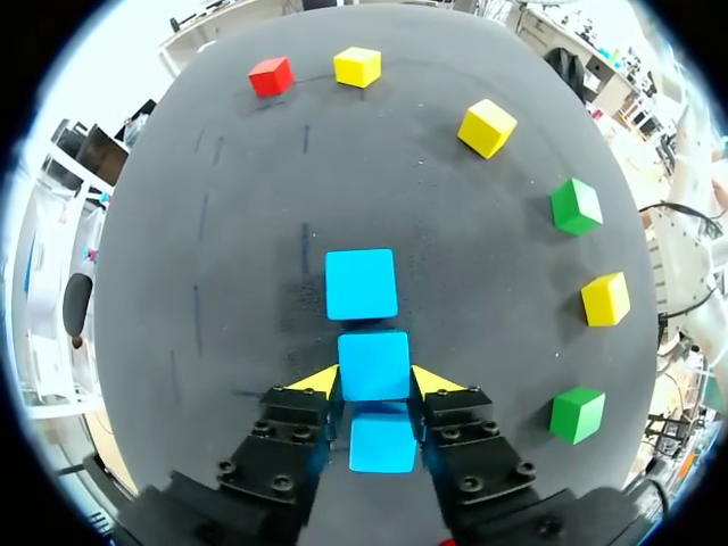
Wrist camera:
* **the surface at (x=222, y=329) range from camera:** 13 centimeters.
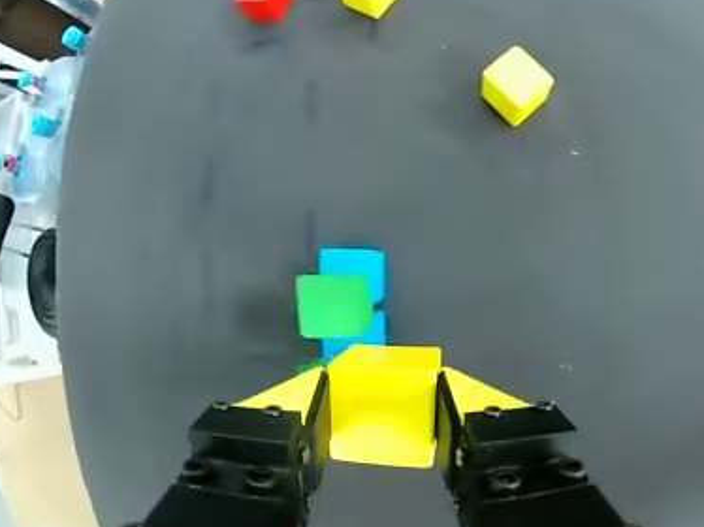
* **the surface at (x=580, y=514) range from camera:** 5 centimeters.
